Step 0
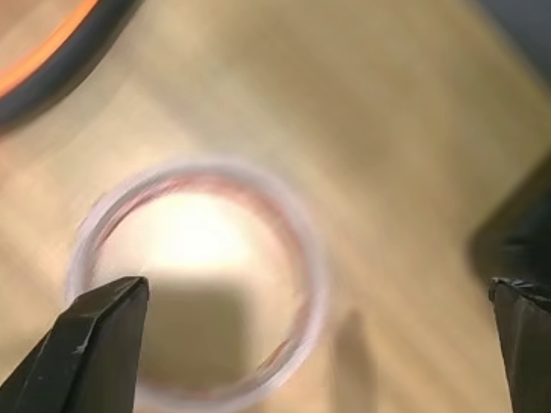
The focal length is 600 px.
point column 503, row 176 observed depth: 9.3 inches
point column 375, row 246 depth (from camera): 8.9 inches
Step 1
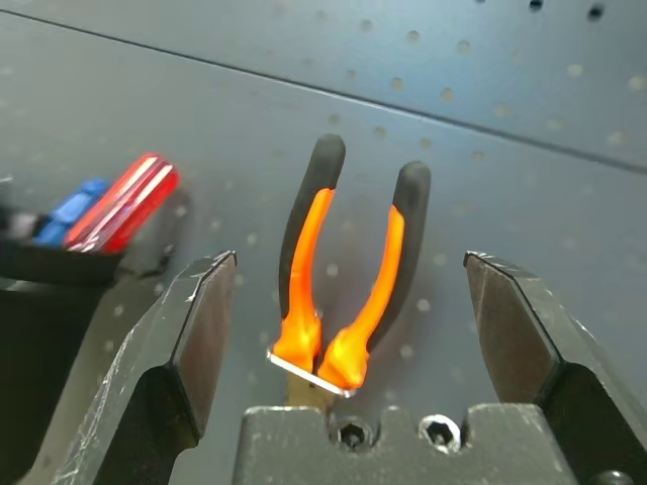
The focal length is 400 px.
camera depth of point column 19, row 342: 6.2 inches
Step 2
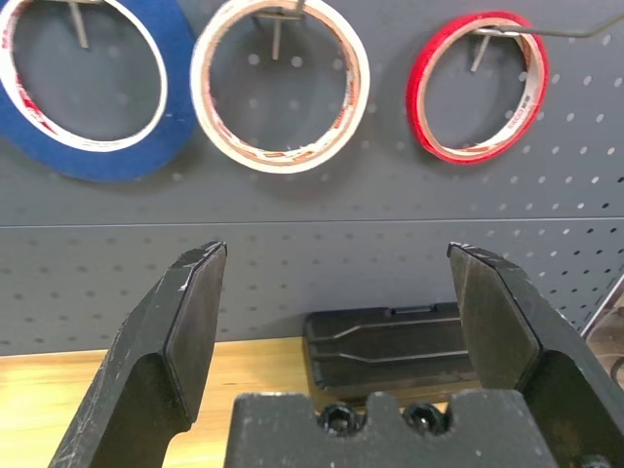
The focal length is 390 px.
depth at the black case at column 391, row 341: 11.9 inches
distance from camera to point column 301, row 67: 8.8 inches
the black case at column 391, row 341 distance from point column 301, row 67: 8.3 inches
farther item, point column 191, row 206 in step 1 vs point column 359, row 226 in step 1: point column 191, row 206 in step 1
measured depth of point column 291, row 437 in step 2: 2.2 inches
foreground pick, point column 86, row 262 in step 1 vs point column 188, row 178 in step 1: point column 86, row 262 in step 1
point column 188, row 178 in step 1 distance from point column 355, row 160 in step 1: 3.9 inches
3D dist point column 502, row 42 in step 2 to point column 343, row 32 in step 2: 4.3 inches
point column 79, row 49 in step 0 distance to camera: 8.3 inches
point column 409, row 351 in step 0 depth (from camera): 8.7 inches
